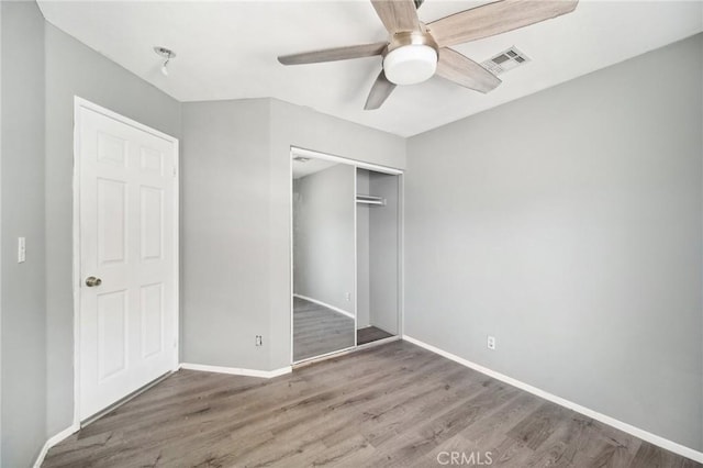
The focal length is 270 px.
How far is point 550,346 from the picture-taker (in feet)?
7.47

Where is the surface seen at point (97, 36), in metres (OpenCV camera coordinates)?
(-1.68, -1.30, 1.79)

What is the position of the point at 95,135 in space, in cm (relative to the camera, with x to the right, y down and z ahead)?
(-185, -71, 196)

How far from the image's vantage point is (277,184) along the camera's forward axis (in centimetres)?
263

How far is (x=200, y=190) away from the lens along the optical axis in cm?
263

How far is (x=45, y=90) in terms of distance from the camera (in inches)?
65.7

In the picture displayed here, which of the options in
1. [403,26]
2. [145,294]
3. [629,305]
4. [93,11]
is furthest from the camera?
[145,294]

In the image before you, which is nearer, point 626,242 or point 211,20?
point 211,20

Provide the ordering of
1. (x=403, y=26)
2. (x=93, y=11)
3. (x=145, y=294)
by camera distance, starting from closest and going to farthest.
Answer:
(x=403, y=26)
(x=93, y=11)
(x=145, y=294)

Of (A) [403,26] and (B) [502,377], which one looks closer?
(A) [403,26]

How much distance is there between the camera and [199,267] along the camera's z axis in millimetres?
2623

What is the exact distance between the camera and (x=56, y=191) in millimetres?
1738

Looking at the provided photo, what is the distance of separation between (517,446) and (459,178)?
2.32 meters

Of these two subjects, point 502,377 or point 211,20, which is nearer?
point 211,20

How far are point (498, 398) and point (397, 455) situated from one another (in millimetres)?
1131

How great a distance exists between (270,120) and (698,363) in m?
3.56

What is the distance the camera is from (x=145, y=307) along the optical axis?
2.34 m

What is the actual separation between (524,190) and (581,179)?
41 centimetres

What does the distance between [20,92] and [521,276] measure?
3678mm

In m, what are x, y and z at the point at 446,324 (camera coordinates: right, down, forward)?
(1.08, 1.03, 3.07)

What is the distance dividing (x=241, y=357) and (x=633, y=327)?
10.3 ft

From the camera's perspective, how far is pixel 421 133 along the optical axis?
3.38m

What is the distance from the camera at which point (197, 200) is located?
8.64ft
